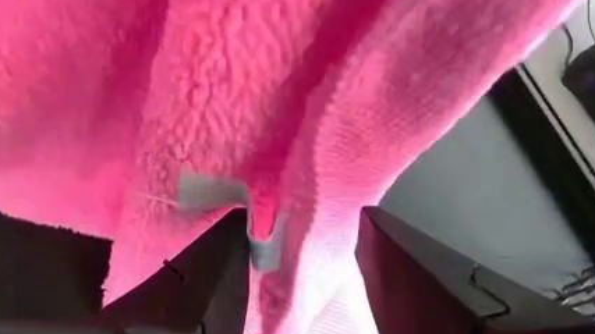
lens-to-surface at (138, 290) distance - 6.4 centimetres.
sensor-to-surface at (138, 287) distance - 6.4 centimetres.
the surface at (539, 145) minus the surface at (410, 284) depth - 25.9 centimetres.
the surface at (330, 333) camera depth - 17.3 centimetres.
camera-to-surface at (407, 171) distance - 27.7 centimetres.
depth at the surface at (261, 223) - 11.0 centimetres.
